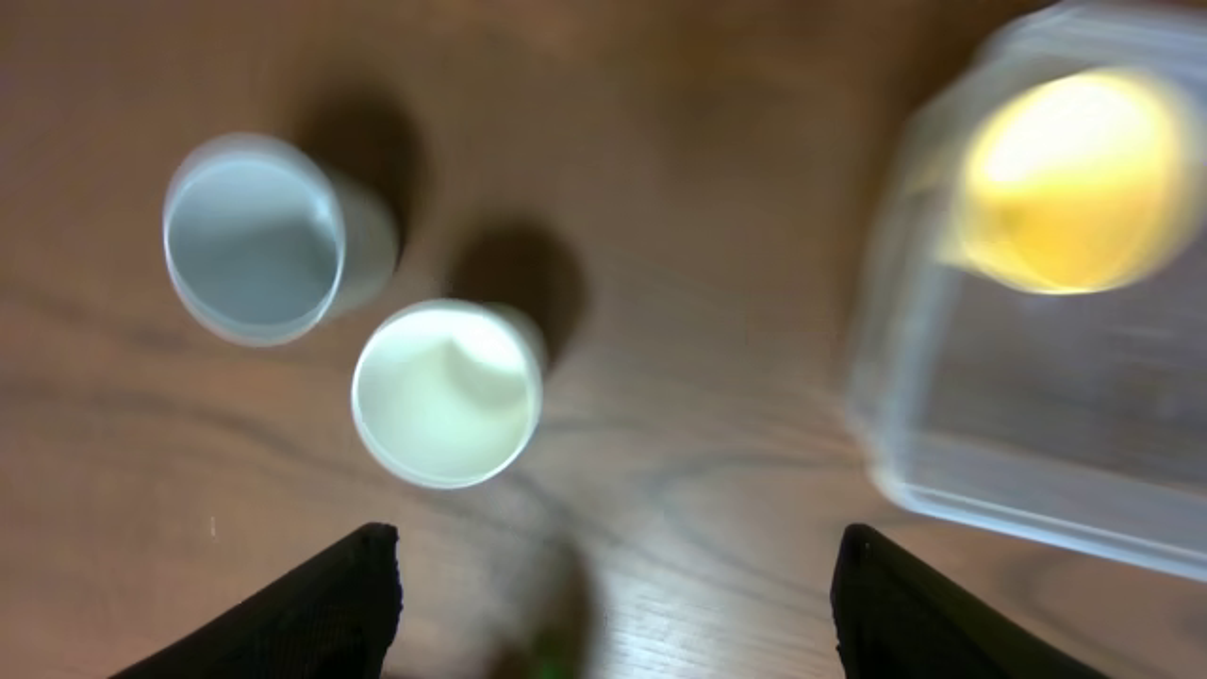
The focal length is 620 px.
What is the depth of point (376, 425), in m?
0.254
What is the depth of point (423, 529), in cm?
34.4
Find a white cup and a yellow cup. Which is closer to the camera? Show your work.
White cup: at (449, 366), depth ~ 31.0 cm
Yellow cup: at (1075, 215), depth ~ 23.4 cm
Compare the depths: 23.4 < 31.0
Closer: yellow cup
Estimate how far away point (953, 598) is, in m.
0.071
